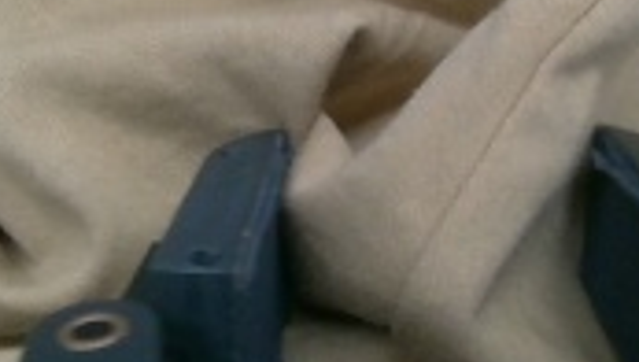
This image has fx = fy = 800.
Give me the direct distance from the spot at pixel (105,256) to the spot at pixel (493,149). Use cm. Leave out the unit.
5.2
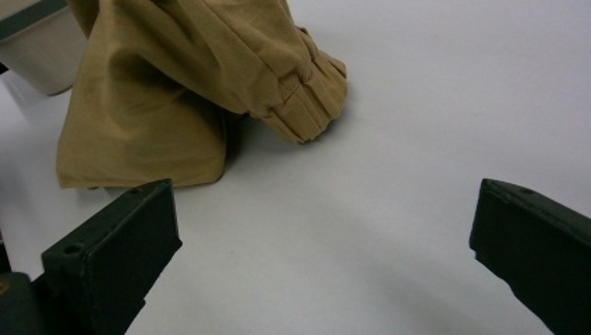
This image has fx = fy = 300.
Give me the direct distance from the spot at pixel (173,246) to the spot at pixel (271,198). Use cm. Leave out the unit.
10.5
